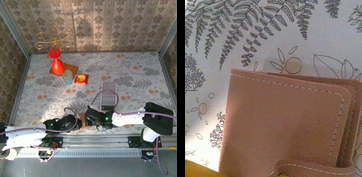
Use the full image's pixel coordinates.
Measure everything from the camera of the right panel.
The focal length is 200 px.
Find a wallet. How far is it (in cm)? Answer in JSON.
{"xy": [283, 127], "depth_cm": 10.2}
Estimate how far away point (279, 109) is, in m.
0.102
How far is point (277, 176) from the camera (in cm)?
9.4
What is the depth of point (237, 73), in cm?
11.5
